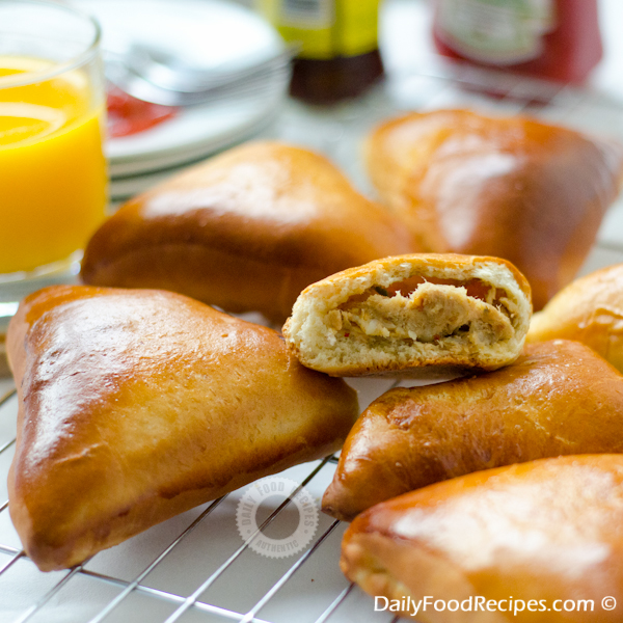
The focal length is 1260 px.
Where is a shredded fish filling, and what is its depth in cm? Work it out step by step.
Pixel: (427, 313)
Endpoints: (329, 315), (512, 310)
Size in pixels = sqrt((512 - 329)**2 + (315 - 310)**2) = 183 px
Real size ~ 5.4 cm
Depth = focal length * real size / size in pixels = 1260 * 5.4 / 183 = 37.2 cm
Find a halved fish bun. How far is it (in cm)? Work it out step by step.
Pixel: (412, 317)
Endpoints: (283, 329), (531, 304)
Size in pixels = sqrt((531 - 283)**2 + (329 - 304)**2) = 249 px
Real size ~ 7.3 cm
Depth = focal length * real size / size in pixels = 1260 * 7.3 / 249 = 36.9 cm
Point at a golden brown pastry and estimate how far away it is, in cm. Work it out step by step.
Pixel: (149, 414)
Endpoints: (18, 439), (339, 380)
Size in pixels = sqrt((339 - 18)**2 + (439 - 380)**2) = 326 px
Real size ~ 9.5 cm
Depth = focal length * real size / size in pixels = 1260 * 9.5 / 326 = 36.7 cm
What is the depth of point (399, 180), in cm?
51.2
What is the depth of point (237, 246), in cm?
43.3
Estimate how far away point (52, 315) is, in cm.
39.2
